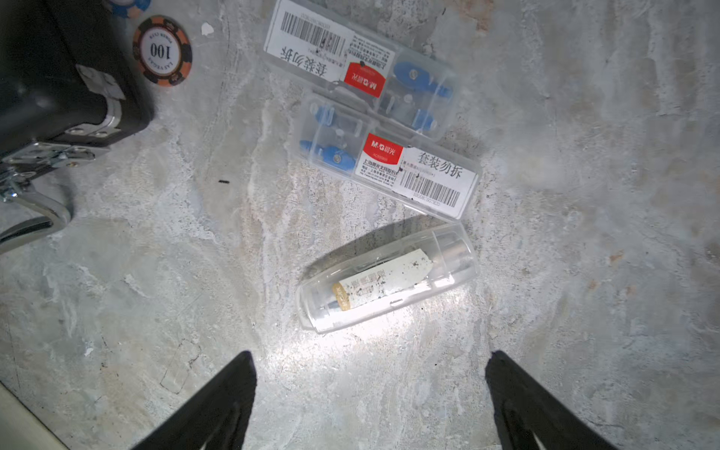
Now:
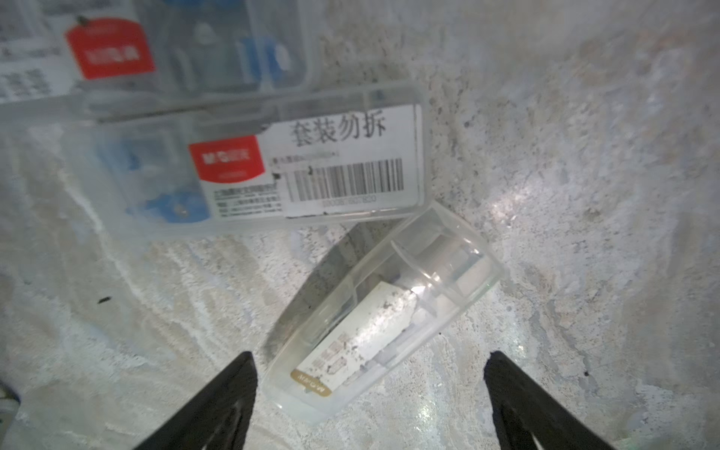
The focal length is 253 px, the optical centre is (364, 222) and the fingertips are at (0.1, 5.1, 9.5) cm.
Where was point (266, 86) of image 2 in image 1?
[420, 131]
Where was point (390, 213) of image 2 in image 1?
[442, 215]
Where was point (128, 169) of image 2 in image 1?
[327, 125]
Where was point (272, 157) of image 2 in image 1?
[404, 160]
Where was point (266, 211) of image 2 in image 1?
[384, 182]
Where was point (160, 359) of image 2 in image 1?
[225, 242]
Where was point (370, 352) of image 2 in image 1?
[390, 290]
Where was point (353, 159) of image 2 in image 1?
[439, 181]
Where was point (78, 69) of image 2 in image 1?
[344, 76]
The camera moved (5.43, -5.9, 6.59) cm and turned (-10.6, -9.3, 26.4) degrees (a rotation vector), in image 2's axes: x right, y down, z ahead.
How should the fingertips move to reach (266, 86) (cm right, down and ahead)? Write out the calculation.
Match in image 1: (420, 131)
Lens distortion: small
Without the rotation = (420, 131) rotated by (10.6, 9.3, -26.4) degrees = (406, 42)
Shift in x = 406 - 266 = 140 px
Pixels from centre = 406 - 364 = 42 px
Depth = (focal length * move right - pixels from centre * move ahead) / shift = (253 * 5.43 - 42 * 6.59) / 140 = (1373.79 - 276.78) / 140 = 1097.01 / 140 = 7.8 cm
Right of the camera ~ -3.0 cm
Down from the camera ~ -3.9 cm
Offset = (right, down, depth) - fingertips = (-3.0, -3.9, 7.8) - (0.1, 5.1, 9.5) = (-3.1, -9.0, -1.7) cm
Between the fingers? no
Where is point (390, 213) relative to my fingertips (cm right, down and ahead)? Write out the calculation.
Match in image 1: (442, 215)
Lens distortion: small
Without the rotation = (442, 215) rotated by (10.6, 9.3, -26.4) degrees = (468, 119)
Shift in y = 119 - 213 = -94 px
Pixels from centre = 119 - 222 = -103 px
Depth = (focal length * move down - pixels from centre * move ahead) / shift = (253 * (-5.9) - (-103) * 6.59) / (-94) = (-1492.7 - (-678.77)) / (-94) = -813.93 / (-94) = 8.7 cm
Right of the camera = (x - centre x) * depth / focal length = (390 - 364) * 8.7 / 253 = 0.9 cm
Down from the camera = (y - centre y) * depth / focal length = (213 - 222) * 8.7 / 253 = -0.3 cm
Offset = (right, down, depth) - fingertips = (0.9, -0.3, 8.7) - (0.1, 5.1, 9.5) = (0.8, -5.4, -0.8) cm
Between the fingers? no
